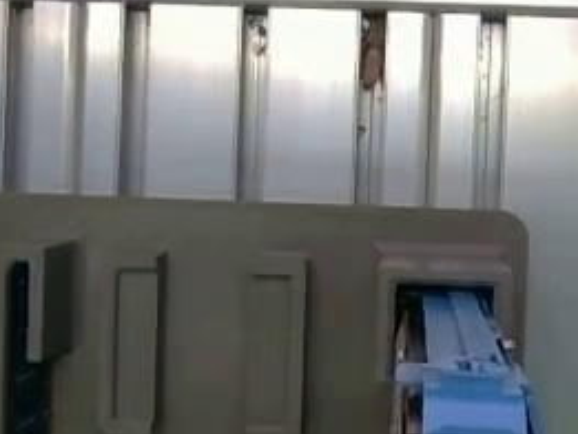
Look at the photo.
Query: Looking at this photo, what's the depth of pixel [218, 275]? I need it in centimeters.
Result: 29.4
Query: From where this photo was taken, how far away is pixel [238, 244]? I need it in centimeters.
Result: 29.3
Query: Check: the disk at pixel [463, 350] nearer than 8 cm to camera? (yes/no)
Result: no
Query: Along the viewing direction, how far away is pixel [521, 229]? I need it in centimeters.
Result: 28.2
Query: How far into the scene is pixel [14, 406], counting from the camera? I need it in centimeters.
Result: 28.4
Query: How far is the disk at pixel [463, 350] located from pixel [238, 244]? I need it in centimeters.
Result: 12.2
